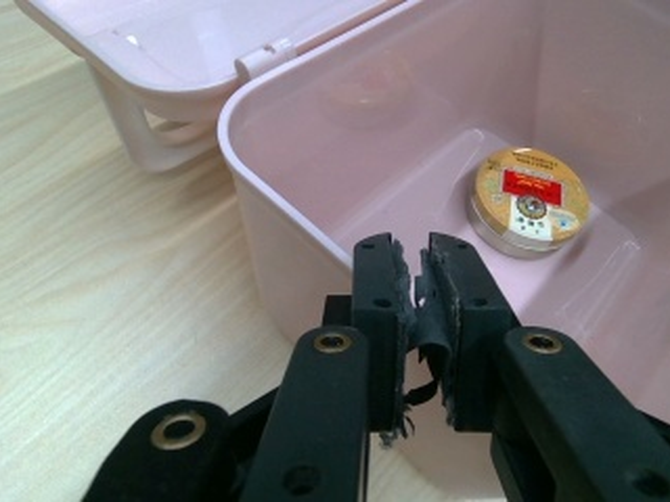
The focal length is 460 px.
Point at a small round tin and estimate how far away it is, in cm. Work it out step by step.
Position in the image: (528, 201)
Opposite edges: (484, 162), (564, 241)
Size in the image = √((564 − 484)² + (241 − 162)²) = 112 px
Physical size ≈ 6.7 cm
Depth = focal length × physical size / size in the image = 460 × 6.7 / 112 = 27.5 cm
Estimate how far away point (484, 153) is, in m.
0.314
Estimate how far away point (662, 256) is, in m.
0.278
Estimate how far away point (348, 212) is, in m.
0.264
